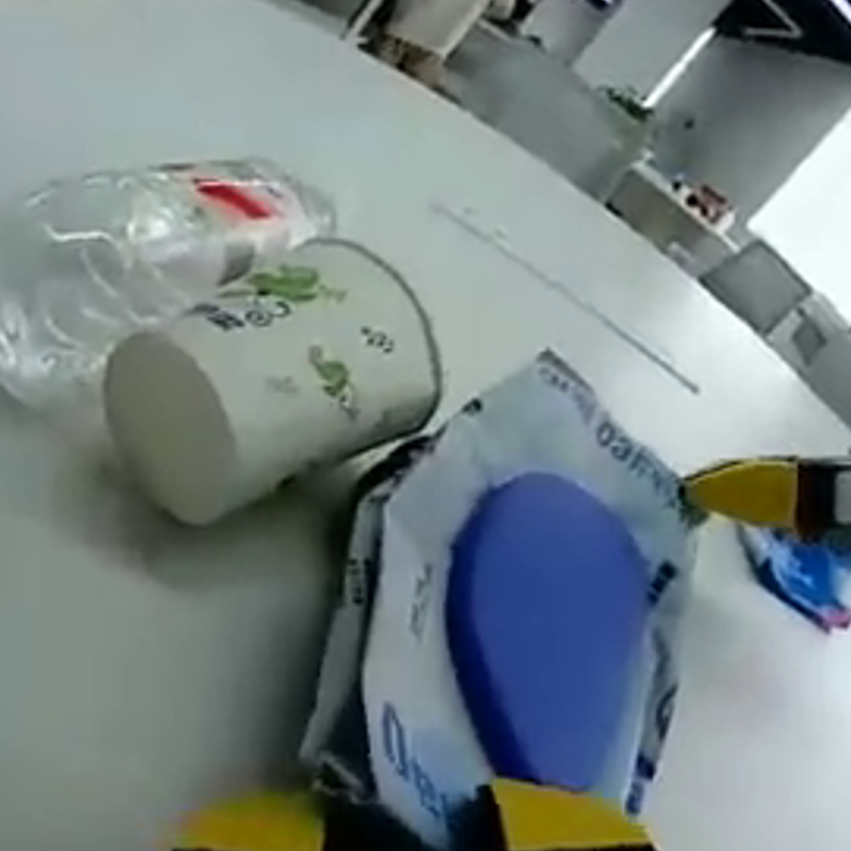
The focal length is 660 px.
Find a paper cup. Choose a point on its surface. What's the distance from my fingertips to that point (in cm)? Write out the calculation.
Where the fingertips would meet: pixel (404, 751), depth ≈ 12.4 cm
Paper cup: pixel (303, 368), depth ≈ 16.2 cm
Ahead = object depth − fingertip depth = 16.2 − 12.4 = 3.8 cm
Right of the fingertips ≈ -2.6 cm
Down from the fingertips ≈ -8.2 cm
Total distance = √(ahead² + right² + down²) = √(3.8² + (-2.6)² + (-8.2)²) = 9.4 cm
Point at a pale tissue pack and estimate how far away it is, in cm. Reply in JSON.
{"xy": [400, 551], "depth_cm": 15.2}
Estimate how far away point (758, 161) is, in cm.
402.9
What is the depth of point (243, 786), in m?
0.140
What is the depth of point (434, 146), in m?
0.637
